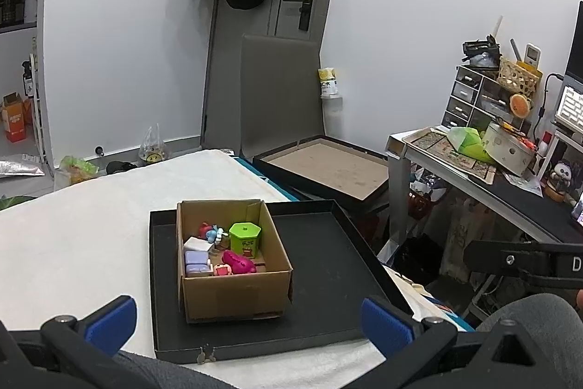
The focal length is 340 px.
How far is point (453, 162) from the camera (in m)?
0.573
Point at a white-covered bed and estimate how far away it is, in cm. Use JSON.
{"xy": [46, 232], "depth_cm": 62.2}
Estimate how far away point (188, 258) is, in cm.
54.3
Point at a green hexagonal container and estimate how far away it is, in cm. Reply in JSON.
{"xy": [245, 239], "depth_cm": 59.1}
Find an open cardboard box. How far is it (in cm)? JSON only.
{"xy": [235, 292], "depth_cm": 46.1}
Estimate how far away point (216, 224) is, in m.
0.624
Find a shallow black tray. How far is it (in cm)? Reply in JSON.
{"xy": [328, 278], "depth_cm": 61.5}
